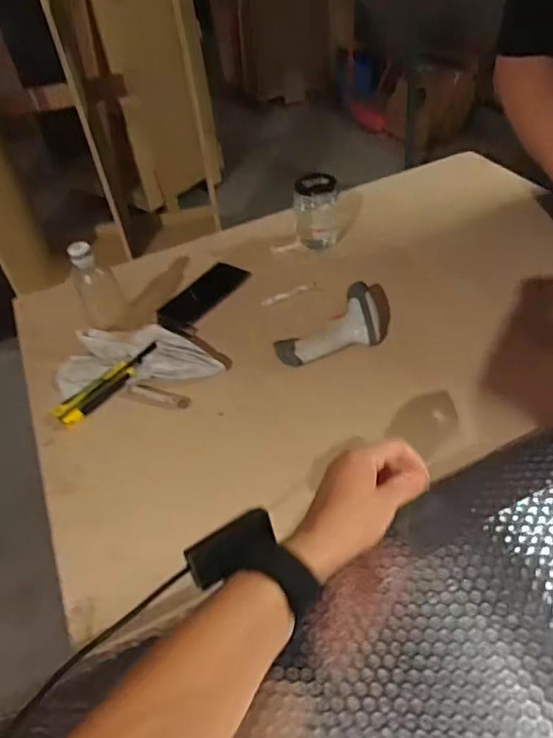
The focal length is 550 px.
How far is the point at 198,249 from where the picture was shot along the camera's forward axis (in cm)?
106.4

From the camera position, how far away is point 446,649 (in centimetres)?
42.8

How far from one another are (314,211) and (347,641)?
70.4 cm

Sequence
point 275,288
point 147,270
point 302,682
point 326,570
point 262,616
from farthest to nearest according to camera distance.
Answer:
point 147,270 > point 275,288 > point 302,682 > point 326,570 > point 262,616

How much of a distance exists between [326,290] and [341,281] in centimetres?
3.5

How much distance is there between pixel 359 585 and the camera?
0.473m

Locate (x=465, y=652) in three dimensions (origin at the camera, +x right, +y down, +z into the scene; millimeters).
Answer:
(147, 220, 424)

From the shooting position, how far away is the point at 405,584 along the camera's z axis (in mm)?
468

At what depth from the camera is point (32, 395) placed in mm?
781

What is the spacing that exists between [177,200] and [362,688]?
256.5 cm

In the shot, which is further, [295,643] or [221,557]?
[295,643]

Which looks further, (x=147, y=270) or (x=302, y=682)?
(x=147, y=270)

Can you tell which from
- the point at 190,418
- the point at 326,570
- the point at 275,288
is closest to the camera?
the point at 326,570

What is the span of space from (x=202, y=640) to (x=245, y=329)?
0.588m

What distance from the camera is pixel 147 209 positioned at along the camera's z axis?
2599mm

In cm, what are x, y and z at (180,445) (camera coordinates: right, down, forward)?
(-12.4, 9.9, 70.7)

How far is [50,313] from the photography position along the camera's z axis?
1004mm

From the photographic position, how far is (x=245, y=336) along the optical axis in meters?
0.846

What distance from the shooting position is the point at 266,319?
0.870 m

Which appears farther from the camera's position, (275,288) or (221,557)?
(275,288)

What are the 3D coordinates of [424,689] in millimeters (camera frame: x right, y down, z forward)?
(112, 241, 411)

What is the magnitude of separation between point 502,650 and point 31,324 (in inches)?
33.02

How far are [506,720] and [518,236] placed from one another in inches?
37.43
